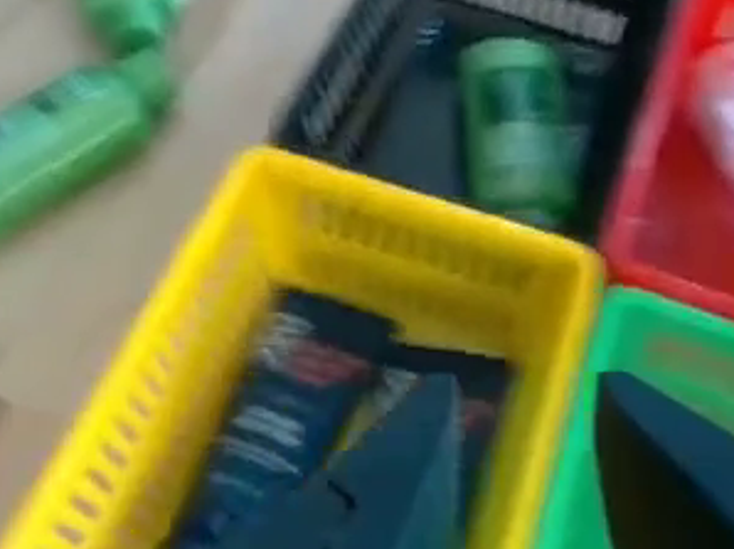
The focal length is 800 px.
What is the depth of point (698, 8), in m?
0.309
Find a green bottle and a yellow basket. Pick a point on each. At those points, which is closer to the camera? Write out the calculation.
Green bottle: at (518, 116), depth ≈ 30.1 cm
Yellow basket: at (153, 439), depth ≈ 22.4 cm
Depths: 22.4 < 30.1
Closer to the camera: yellow basket
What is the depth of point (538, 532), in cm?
19.3
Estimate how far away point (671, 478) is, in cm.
7.7
